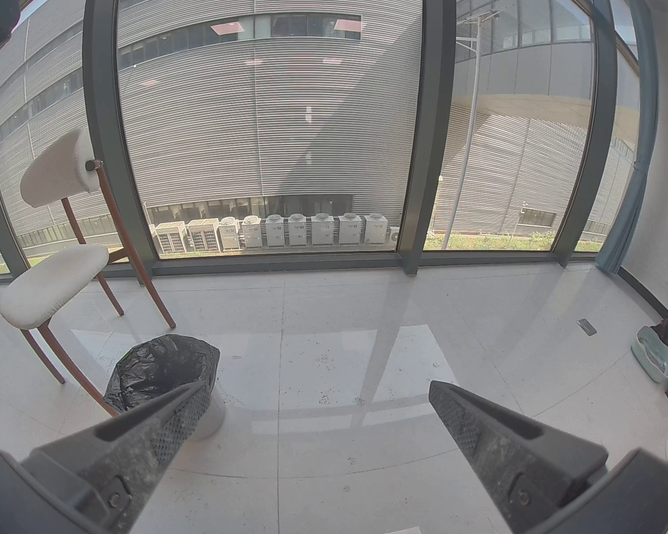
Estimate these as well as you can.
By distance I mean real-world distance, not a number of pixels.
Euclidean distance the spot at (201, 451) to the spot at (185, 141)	47.0 inches.
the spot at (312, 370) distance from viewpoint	28.5 inches.
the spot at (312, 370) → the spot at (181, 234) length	38.5 inches.
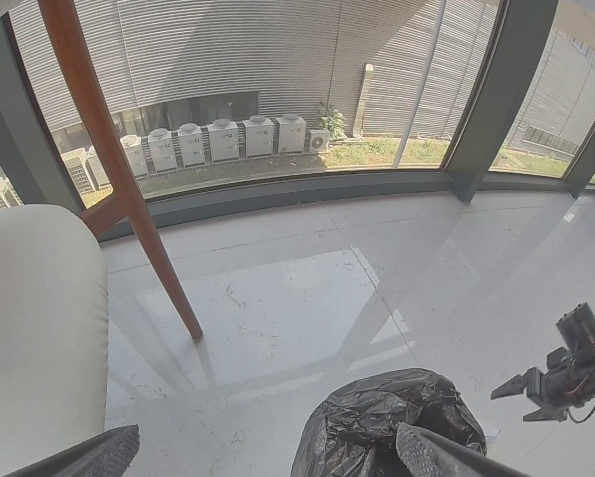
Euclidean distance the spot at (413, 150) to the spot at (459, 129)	9.3 inches.
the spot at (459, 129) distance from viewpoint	41.5 inches.
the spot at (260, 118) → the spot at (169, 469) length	34.6 inches.
